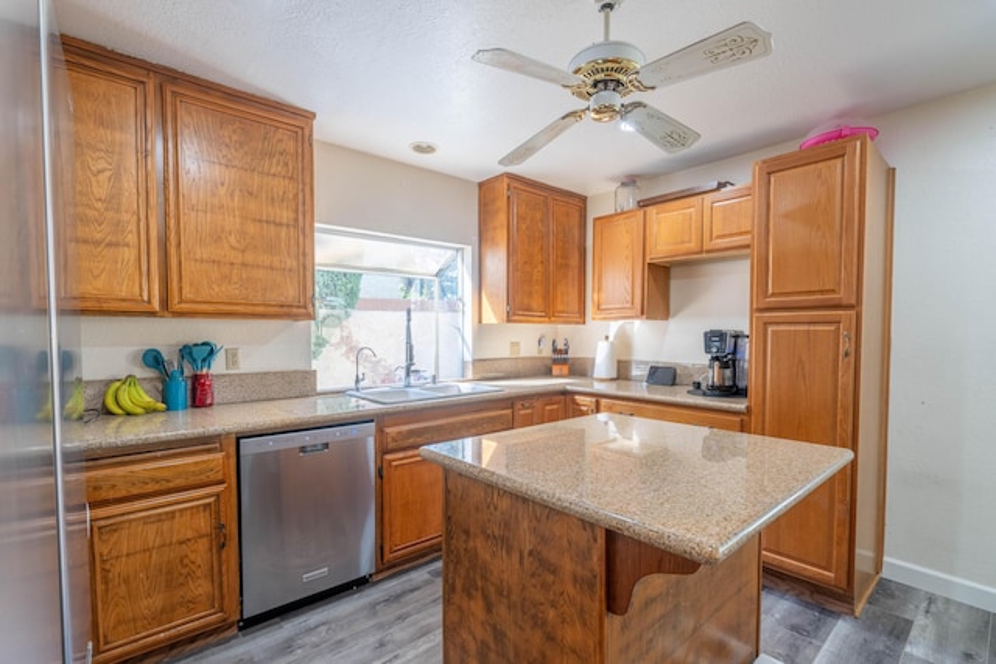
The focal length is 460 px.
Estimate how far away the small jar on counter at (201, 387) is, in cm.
224.0
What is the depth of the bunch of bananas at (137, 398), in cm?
202.1
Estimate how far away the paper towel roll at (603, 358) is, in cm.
356.8
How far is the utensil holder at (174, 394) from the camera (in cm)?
214.3
